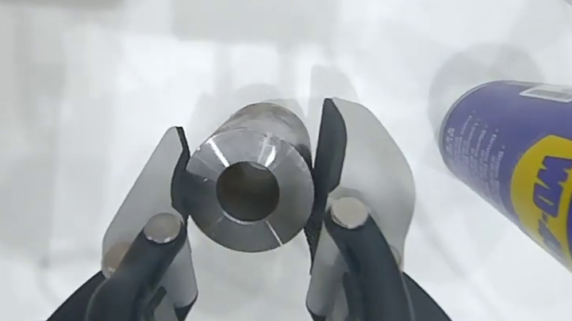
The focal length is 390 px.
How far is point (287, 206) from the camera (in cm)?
9.3
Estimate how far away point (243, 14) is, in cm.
15.9
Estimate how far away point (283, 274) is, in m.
0.173
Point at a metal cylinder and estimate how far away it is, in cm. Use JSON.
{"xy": [247, 191], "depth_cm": 9.5}
